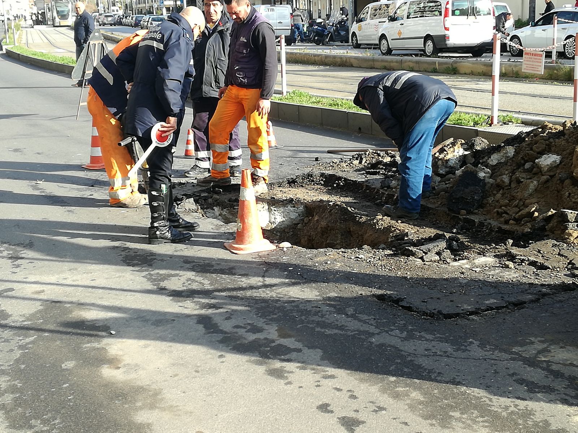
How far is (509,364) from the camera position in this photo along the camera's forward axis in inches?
136

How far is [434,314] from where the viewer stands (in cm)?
408

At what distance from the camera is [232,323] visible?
405cm

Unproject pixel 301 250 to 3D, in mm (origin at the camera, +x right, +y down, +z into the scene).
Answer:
(99, 281, 5363)

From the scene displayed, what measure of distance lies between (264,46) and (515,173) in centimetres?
283

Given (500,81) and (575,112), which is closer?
(575,112)

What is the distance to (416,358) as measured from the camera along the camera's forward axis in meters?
3.54

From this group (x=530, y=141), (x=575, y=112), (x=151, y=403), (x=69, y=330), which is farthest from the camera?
(x=575, y=112)

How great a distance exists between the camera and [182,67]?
5523 millimetres

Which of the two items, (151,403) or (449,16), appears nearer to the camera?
(151,403)

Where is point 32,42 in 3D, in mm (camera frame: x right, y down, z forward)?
(-17684, -12051, 45438)

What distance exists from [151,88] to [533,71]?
6.50m

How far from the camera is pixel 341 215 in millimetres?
6445

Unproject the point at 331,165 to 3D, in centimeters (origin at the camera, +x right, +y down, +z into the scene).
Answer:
(54, -65, 838)

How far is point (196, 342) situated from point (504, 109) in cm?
909

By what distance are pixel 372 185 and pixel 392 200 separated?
611 millimetres

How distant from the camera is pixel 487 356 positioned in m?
3.54

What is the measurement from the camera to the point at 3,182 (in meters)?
7.99

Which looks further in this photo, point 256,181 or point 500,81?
point 500,81

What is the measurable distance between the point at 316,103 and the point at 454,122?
3.48m

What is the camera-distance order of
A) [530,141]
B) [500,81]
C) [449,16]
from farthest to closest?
1. [449,16]
2. [500,81]
3. [530,141]

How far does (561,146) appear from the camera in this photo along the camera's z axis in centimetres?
639

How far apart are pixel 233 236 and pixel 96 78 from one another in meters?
2.07
